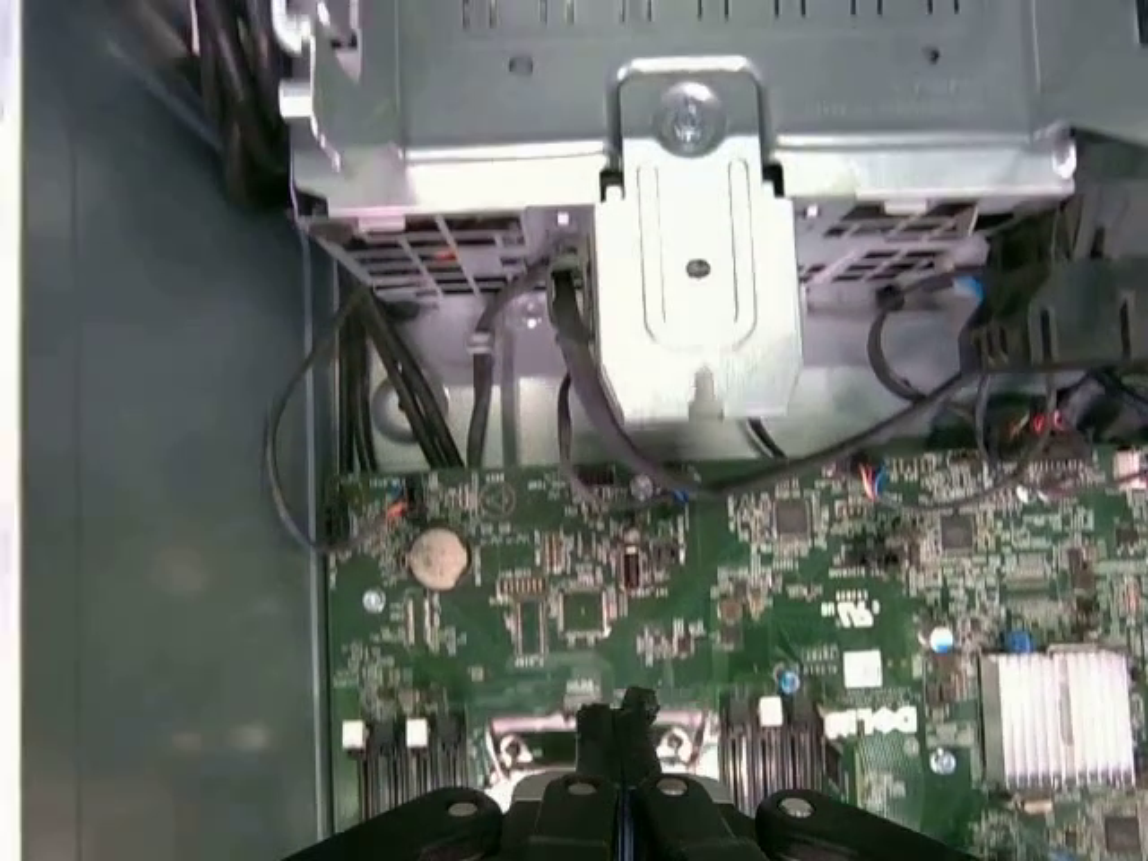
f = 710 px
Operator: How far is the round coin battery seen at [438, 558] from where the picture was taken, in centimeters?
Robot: It's 24.4 cm away.
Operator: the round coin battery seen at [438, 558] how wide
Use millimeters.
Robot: Somewhere near 23 mm.
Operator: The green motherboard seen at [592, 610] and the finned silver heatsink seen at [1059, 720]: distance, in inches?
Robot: I'd say 6.4 in.
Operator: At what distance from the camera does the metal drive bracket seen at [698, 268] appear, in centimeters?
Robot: It's 17.1 cm away.
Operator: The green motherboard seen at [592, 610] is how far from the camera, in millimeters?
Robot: I'd estimate 249 mm.
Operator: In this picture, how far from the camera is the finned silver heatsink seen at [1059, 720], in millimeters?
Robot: Approximately 240 mm.
